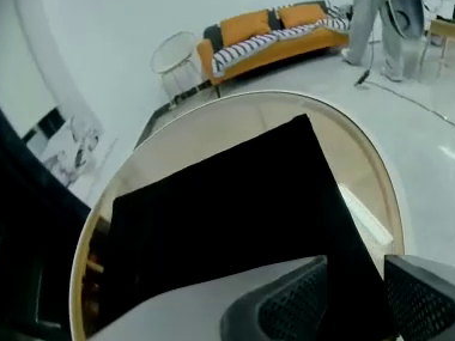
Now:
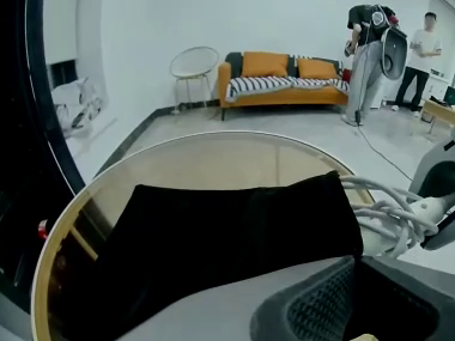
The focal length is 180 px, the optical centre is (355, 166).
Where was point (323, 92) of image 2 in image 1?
[315, 36]
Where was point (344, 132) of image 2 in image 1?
[347, 74]
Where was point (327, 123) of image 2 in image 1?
[328, 68]
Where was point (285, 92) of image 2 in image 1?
[273, 48]
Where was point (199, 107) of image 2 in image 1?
[193, 93]
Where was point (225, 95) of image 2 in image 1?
[212, 71]
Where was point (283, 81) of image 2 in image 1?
[268, 38]
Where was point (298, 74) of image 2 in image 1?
[283, 26]
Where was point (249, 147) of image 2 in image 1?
[227, 114]
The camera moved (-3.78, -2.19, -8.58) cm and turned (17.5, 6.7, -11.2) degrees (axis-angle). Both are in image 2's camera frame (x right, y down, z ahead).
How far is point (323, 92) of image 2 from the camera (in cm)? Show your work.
Match in image 1: (315, 36)
Lens distortion: too large to triangulate
Depth by eye ≈ 194.1 cm
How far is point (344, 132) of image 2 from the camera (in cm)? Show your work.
Match in image 1: (347, 74)
Lens distortion: too large to triangulate
Depth by eye ≈ 177.2 cm
